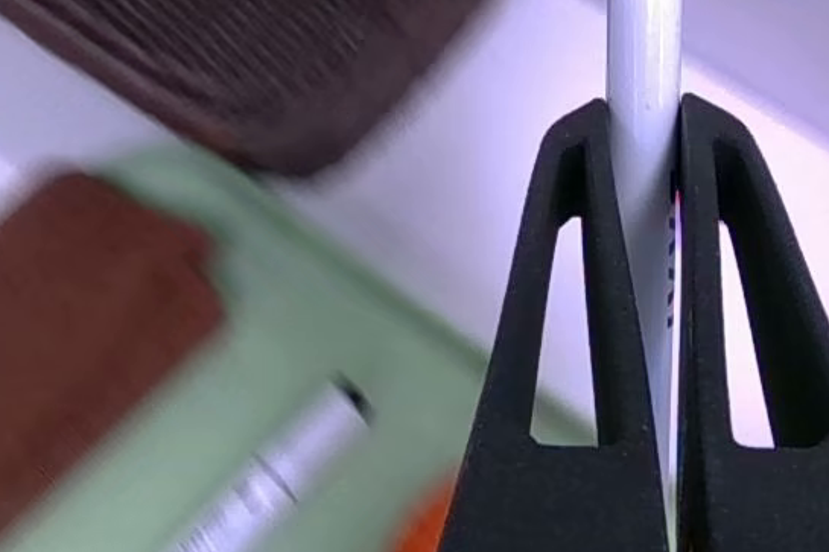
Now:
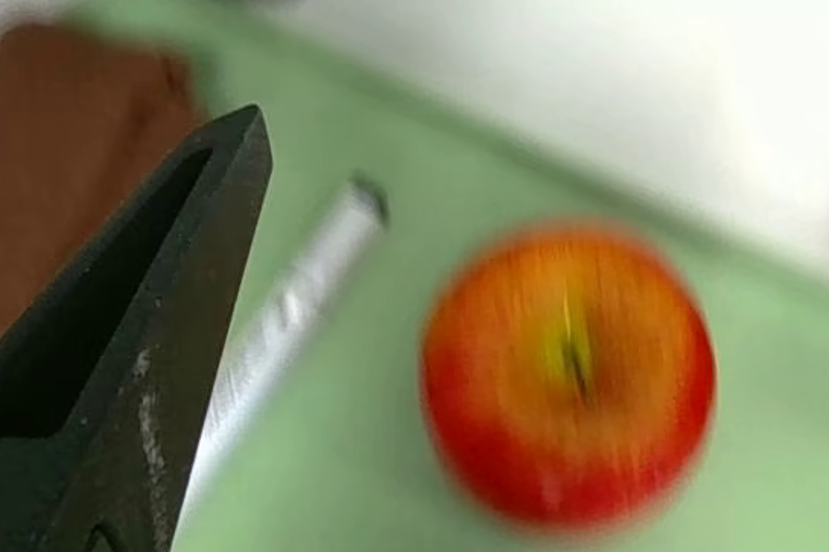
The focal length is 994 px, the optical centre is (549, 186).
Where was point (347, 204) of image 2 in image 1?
[331, 401]
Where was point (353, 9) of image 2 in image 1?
[371, 215]
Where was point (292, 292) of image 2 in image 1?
[258, 481]
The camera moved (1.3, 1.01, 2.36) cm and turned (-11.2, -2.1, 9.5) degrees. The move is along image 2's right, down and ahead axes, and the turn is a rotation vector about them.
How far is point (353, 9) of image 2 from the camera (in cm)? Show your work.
In image 1: (371, 215)
Lens distortion: small
With the camera's turn undone = (371, 215) rotated by (11.2, 2.1, -9.5) degrees = (398, 47)
Parallax in x = 398 - 353 = 45 px
Pixels from centre = 398 - 549 = -151 px
Depth = (focal length * move right - pixels from centre * move ahead) / parallax = (994 * 1.3 - (-151) * 2.36) / 45 = (1292.2 - (-356.36)) / 45 = 1648.56 / 45 = 36.6 cm
